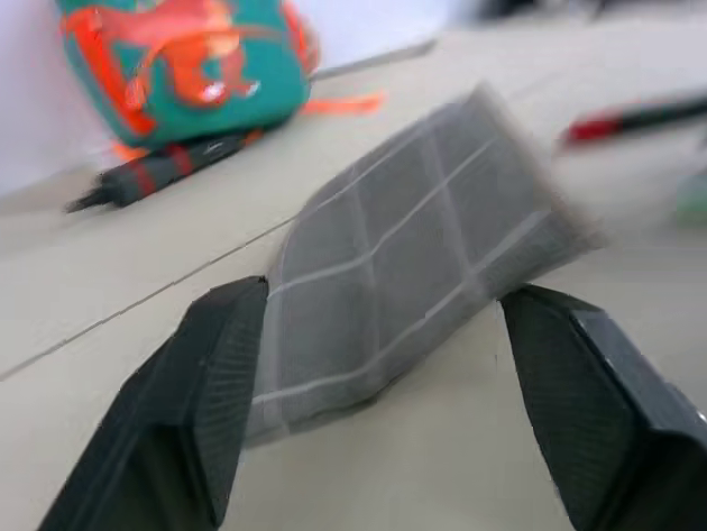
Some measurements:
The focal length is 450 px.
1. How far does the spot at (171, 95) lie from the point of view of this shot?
363 mm
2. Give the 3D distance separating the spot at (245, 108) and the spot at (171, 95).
64 mm
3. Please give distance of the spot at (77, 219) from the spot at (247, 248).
228 mm
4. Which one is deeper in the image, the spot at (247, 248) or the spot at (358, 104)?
the spot at (358, 104)
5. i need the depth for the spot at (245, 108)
400 mm
